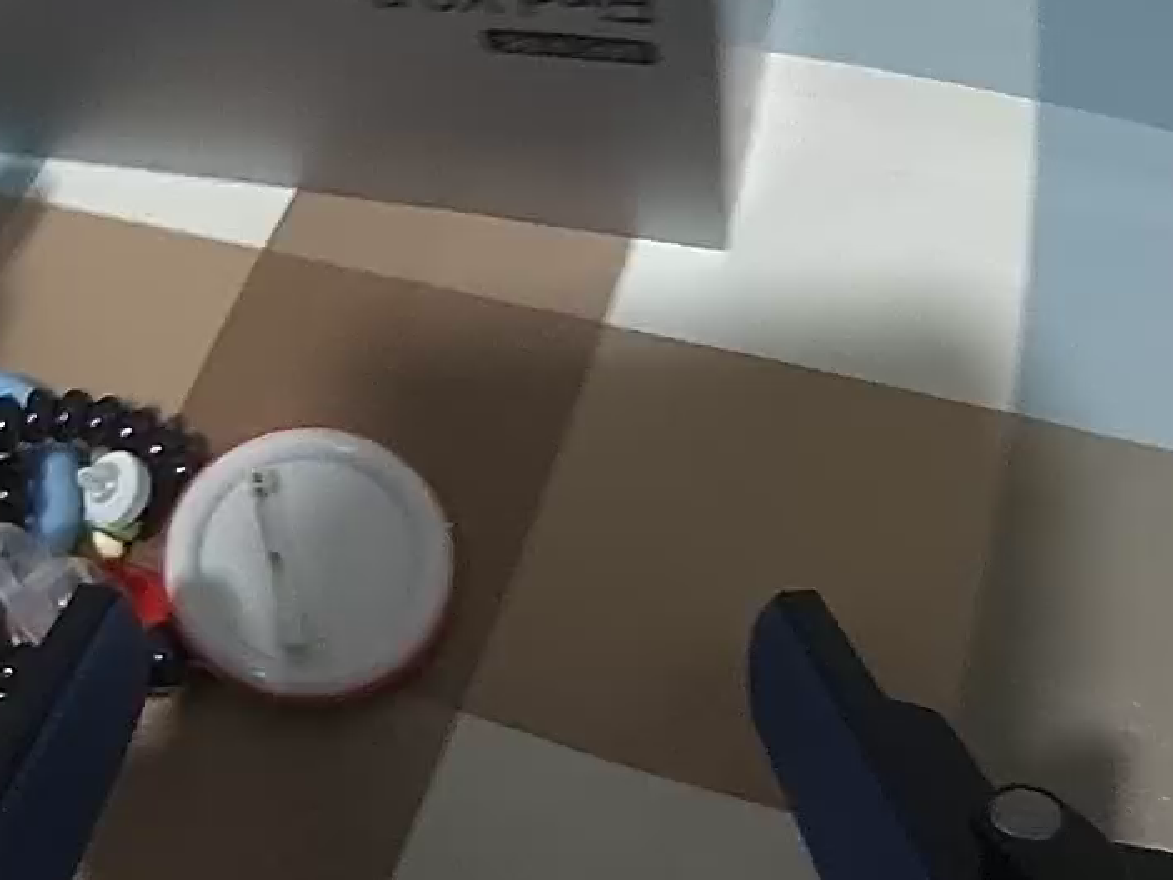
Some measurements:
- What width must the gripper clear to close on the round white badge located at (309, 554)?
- 0.040m
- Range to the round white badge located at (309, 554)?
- 0.142m
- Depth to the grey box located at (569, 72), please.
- 0.134m
